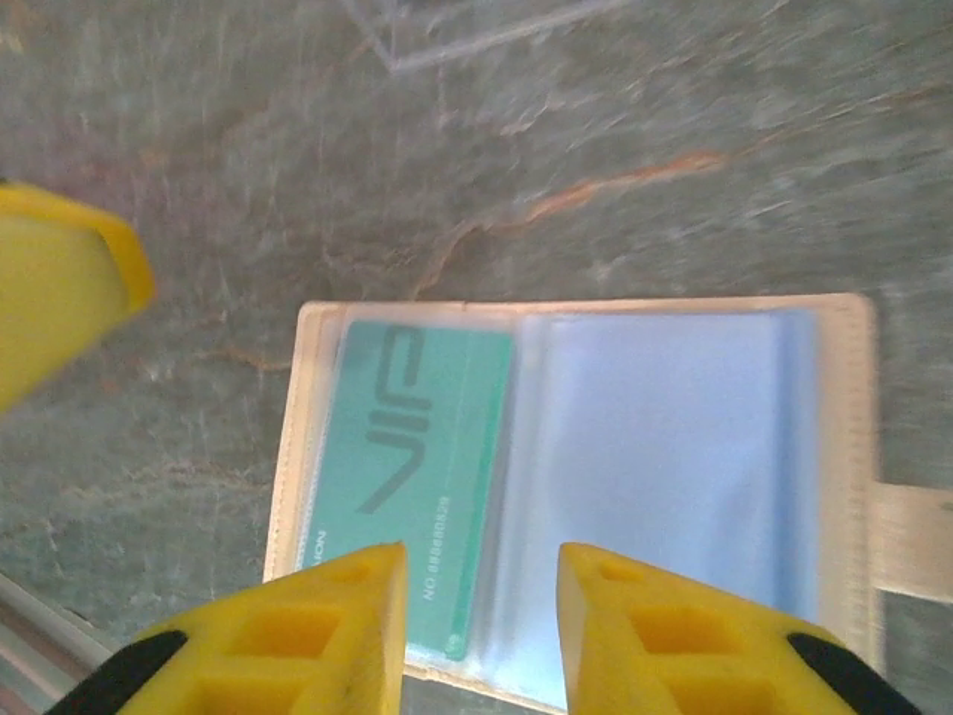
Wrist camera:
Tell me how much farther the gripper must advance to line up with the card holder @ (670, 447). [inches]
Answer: 1.9 inches
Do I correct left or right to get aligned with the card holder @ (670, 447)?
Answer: Right
